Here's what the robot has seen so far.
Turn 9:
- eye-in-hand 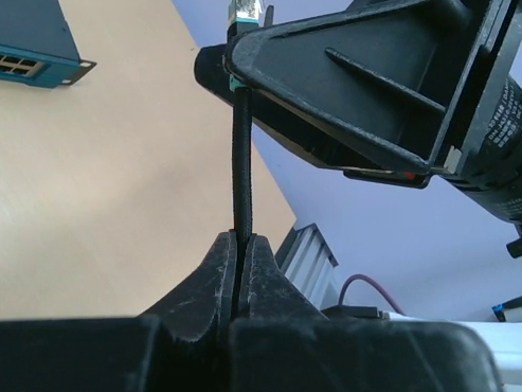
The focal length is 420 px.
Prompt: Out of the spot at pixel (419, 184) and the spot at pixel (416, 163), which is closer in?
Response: The spot at pixel (416, 163).

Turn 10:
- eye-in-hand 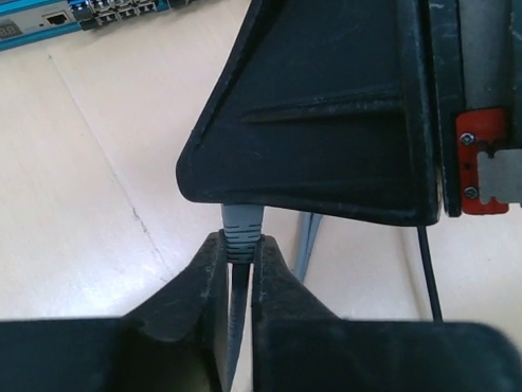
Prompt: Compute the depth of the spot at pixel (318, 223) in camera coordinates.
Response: Approximately 0.296 metres.

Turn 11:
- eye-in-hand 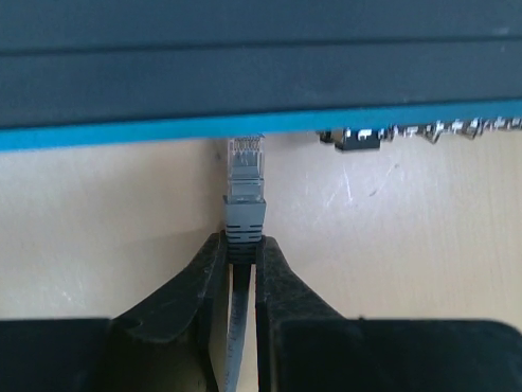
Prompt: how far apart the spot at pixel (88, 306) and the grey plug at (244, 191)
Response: Approximately 0.070 metres.

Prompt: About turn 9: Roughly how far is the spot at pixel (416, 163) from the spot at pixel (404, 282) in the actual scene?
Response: Approximately 0.630 metres.

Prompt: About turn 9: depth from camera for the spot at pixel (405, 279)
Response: Approximately 0.725 metres.

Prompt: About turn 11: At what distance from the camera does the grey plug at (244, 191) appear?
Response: Approximately 0.138 metres.

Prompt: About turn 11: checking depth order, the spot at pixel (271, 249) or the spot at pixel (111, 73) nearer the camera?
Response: The spot at pixel (111, 73).

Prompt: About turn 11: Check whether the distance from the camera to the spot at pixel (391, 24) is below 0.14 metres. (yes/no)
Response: Yes.

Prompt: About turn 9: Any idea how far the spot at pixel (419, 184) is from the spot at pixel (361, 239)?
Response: Approximately 0.558 metres.

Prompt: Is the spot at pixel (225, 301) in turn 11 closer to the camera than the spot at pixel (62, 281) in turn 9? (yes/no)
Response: Yes.

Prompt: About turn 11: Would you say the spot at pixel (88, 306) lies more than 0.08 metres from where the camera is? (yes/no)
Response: Yes.

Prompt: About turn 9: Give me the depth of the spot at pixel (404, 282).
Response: Approximately 0.729 metres.

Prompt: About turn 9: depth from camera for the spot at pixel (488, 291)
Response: Approximately 0.688 metres.

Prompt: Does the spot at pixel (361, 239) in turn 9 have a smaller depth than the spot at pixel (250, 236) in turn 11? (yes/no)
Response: No.

